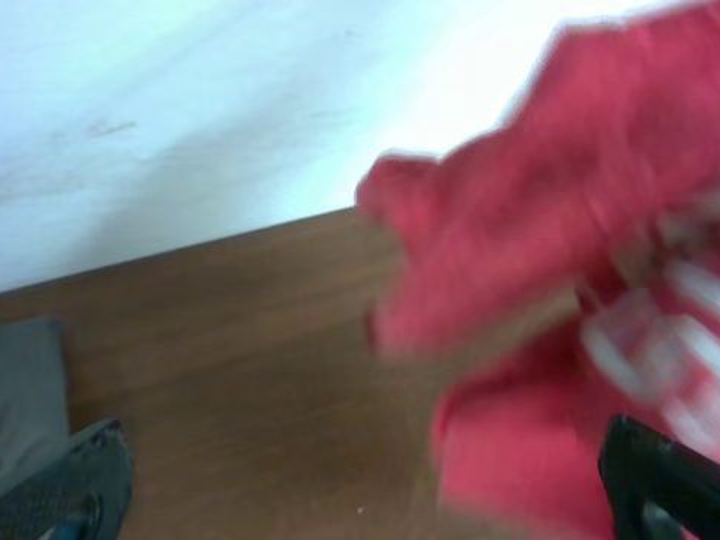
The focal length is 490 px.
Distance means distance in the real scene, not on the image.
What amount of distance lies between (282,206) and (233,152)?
0.102 metres

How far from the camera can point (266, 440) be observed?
43.8cm

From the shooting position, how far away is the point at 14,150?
15.58 inches

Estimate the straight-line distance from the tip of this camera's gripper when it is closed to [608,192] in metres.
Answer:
0.132

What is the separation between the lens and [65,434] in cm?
37.5

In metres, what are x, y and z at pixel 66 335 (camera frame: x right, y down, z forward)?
(-0.290, 0.065, 0.484)

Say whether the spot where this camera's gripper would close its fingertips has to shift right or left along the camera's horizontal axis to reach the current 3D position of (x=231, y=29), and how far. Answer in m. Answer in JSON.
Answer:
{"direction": "left", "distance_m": 0.102}

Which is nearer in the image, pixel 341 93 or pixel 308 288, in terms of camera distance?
pixel 341 93

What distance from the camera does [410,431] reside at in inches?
17.77

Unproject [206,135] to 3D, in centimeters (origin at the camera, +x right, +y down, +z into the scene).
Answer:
(-14.2, -12.4, 45.1)

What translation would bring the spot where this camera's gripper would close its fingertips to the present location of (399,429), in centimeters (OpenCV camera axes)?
(3.6, 11.5, 35.7)

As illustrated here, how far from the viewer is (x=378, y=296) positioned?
0.537 m

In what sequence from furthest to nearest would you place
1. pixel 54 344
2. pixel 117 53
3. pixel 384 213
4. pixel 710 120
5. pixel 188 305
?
pixel 188 305 > pixel 54 344 > pixel 117 53 > pixel 384 213 > pixel 710 120

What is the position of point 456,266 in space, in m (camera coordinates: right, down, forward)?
(0.037, -0.001, 0.188)

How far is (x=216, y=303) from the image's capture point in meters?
0.518

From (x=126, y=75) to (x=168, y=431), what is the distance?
301 millimetres

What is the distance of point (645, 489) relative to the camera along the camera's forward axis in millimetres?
80

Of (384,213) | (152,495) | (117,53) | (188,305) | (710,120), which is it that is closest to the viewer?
(710,120)

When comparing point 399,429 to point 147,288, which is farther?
point 147,288

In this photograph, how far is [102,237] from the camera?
50.1cm

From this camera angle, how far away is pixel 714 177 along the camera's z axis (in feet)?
0.537

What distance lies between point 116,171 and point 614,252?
423 millimetres

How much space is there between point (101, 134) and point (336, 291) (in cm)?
26.8

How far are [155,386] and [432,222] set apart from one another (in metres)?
0.366

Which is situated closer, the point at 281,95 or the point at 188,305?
the point at 281,95

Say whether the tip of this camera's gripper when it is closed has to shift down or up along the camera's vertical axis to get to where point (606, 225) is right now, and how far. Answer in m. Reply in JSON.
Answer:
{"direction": "up", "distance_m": 0.050}

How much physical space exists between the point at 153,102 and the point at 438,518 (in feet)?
1.390
